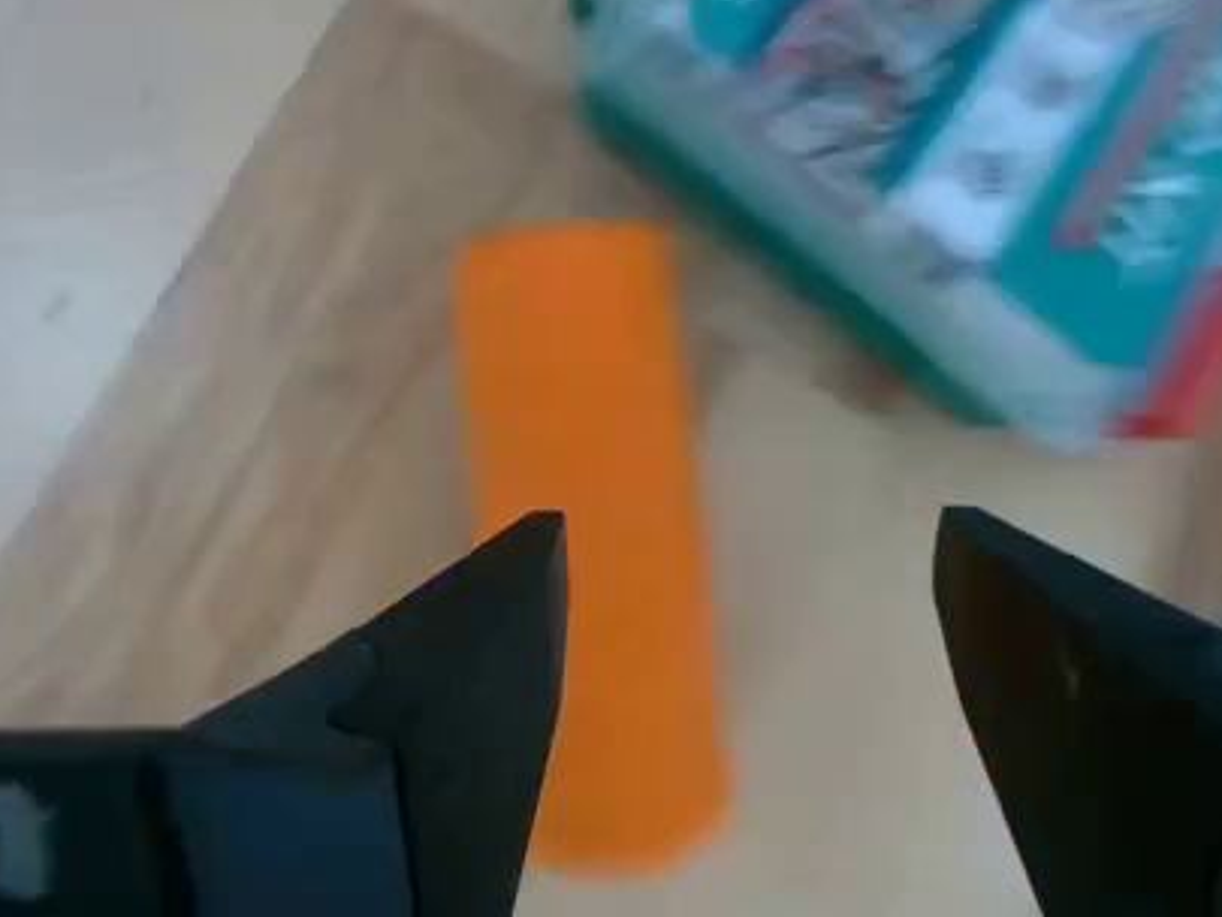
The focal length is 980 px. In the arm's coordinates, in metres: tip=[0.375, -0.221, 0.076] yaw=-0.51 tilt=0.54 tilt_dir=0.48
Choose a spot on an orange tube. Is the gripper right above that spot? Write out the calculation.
Orange tube: at (565, 288)
Spot straight below the gripper: (635, 531)
Gap right in the image ~ -0.012 m
Gap up in the image ~ 0.040 m
Image right, in the arm's axes = (cos(yaw), sin(yaw)) = (cos(-0.51), sin(-0.51)) = (0.873, -0.488)
Image up, in the arm's axes = (-sin(yaw), cos(yaw)) = (0.488, 0.873)
Move = gap right * image right + gap up * image up = -0.012 * (0.873, -0.488) + 0.040 * (0.488, 0.873) = (0.009, 0.041) m
Target = tip + move = (0.375, -0.221) + (0.009, 0.041) = (0.384, -0.180) m
Distance to move = sqrt(0.009**2 + 0.041**2) = 0.042 m
Lined up (within 0.02 m)? 0.042 >= 0.02, so no
